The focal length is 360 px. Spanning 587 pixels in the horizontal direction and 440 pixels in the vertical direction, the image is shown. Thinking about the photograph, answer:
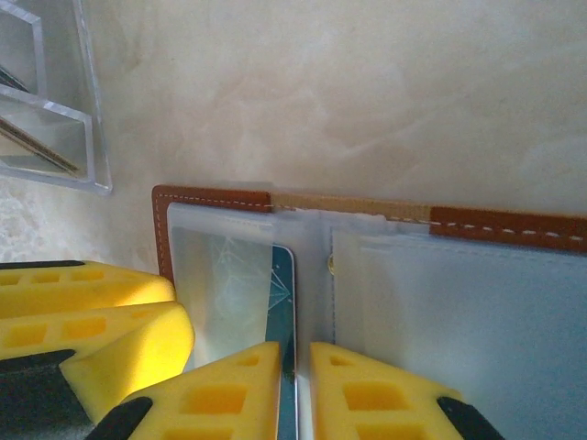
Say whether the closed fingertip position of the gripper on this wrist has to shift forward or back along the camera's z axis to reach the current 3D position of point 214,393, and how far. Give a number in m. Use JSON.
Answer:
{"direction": "back", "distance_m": 0.022}

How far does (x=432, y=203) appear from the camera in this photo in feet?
0.235

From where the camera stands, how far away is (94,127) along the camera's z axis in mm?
151

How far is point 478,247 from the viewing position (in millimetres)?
66

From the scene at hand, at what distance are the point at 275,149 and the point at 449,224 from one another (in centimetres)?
4.7

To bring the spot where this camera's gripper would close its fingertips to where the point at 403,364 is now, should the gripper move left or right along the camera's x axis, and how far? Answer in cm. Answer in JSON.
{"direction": "right", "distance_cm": 2.3}

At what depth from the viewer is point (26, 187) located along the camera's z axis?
0.238 meters

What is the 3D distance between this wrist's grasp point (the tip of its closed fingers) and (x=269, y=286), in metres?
0.021

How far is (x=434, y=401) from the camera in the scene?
6.2cm

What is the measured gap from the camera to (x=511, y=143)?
0.200 feet

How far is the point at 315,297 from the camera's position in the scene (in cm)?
9.1

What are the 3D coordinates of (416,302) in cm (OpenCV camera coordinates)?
(2.5, 1.6, 7.4)

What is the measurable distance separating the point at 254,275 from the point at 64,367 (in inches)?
1.94

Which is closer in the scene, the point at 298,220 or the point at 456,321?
the point at 456,321

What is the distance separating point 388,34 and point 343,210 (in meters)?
0.037

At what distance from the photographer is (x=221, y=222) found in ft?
0.360

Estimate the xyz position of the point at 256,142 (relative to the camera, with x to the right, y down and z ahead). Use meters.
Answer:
(-0.010, -0.022, 0.098)

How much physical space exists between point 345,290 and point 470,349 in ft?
0.092

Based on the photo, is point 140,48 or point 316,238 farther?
point 140,48

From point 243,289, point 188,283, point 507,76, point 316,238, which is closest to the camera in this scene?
point 507,76

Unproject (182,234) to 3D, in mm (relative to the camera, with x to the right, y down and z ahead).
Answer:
(-39, 4, 125)

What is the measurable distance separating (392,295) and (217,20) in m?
0.084

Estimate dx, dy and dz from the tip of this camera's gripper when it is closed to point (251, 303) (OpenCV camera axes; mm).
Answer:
(-13, -12, 14)

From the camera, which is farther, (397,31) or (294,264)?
(294,264)

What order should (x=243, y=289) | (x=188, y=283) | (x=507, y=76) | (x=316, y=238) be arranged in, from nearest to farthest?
(x=507, y=76) → (x=316, y=238) → (x=243, y=289) → (x=188, y=283)

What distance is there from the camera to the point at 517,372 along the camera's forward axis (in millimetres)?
64

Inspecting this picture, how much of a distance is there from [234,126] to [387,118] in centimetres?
4.6
